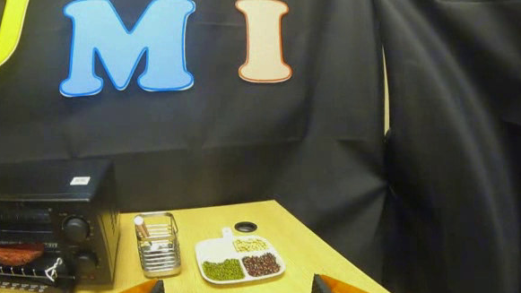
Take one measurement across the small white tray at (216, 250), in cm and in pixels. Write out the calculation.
Actual size ≈ 15.0 cm
Edge pixels: (196, 260), (275, 249)
Size in the image = √((275 - 196)² + (260 - 249)²) = 80 px
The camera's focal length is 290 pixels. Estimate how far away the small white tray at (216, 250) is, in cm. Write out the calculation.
Depth = focal length · actual size / size in the image = 290 · 15.0 / 80 = 54.4 cm
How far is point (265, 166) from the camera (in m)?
0.819
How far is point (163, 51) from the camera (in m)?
0.671
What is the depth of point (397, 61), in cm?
73.7
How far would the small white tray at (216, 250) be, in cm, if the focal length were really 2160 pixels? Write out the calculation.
Depth = focal length · actual size / size in the image = 2160 · 15.0 / 80 = 405.0 cm
